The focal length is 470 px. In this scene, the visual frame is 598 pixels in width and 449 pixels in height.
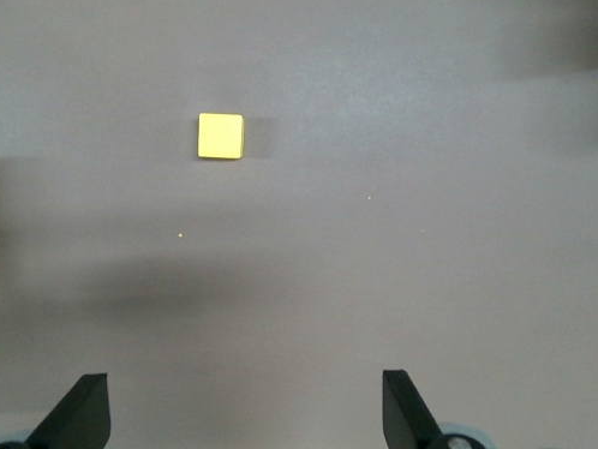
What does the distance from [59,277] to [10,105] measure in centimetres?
23.0

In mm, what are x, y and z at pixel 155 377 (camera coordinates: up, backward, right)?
(-208, -627, -195)

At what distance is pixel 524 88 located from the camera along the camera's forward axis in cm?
58.2

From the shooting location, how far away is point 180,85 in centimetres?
56.6

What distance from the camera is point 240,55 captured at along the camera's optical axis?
562 millimetres

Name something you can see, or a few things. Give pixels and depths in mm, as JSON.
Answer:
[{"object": "yellow block", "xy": [221, 137], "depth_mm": 523}]

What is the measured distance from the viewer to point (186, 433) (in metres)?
0.64

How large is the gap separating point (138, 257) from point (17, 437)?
0.32 metres

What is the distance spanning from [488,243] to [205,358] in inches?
15.81

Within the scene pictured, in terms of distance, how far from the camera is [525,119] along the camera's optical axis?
588 mm

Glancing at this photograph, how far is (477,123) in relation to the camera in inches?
23.10

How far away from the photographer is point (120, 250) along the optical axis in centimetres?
59.6

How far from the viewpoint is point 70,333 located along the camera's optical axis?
0.61 meters

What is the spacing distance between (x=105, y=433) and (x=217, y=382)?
50.3 cm

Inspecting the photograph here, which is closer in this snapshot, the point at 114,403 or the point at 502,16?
the point at 502,16

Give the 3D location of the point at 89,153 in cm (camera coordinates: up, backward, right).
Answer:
(9.1, -57.4, -26.6)

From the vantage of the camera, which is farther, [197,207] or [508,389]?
[508,389]
